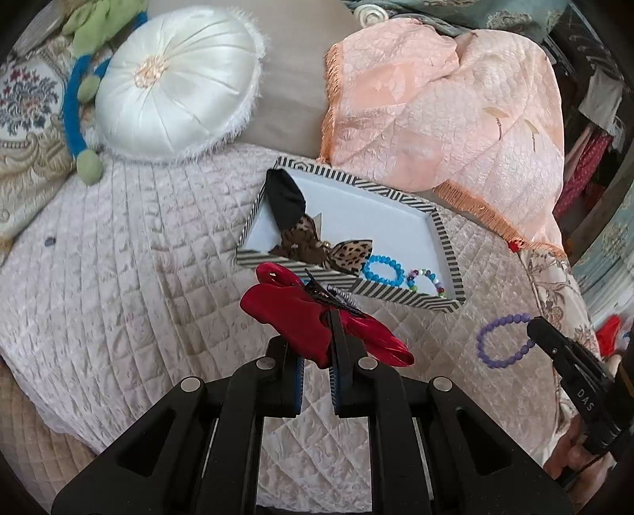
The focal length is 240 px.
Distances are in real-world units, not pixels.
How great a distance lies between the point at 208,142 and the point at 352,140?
29.2 centimetres

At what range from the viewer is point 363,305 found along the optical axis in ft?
1.010

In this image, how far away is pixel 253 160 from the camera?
18.12 inches

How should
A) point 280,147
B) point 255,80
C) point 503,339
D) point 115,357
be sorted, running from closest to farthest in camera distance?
point 115,357 → point 503,339 → point 255,80 → point 280,147

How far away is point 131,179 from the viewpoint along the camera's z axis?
338mm

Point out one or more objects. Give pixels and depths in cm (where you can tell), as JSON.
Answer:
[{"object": "purple bead bracelet", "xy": [499, 340]}, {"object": "round white satin cushion", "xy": [174, 79], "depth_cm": 29.4}, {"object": "shallow black-and-white striped tray", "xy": [444, 241], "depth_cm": 40.4}, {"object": "satiny red bow", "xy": [317, 321], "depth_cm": 9.3}, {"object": "peach fringed throw", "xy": [455, 99], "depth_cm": 40.7}, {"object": "quilted cream bedspread", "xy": [119, 277], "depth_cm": 23.2}]

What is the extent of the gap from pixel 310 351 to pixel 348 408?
0.025 metres

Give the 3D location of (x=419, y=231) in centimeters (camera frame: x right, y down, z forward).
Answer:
(20.5, -5.6, 44.2)

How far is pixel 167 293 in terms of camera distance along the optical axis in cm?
23.9

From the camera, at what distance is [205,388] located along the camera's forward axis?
6.4 cm

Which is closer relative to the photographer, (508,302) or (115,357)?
(115,357)

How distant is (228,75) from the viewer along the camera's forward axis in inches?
12.75

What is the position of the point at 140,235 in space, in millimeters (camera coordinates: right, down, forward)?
(-240, -33, 275)

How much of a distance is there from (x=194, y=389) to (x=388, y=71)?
21.78 inches

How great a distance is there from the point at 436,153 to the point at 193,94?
0.501m

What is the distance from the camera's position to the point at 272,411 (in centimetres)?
6.3

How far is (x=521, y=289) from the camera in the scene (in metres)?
0.455

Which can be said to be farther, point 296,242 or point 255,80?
point 255,80
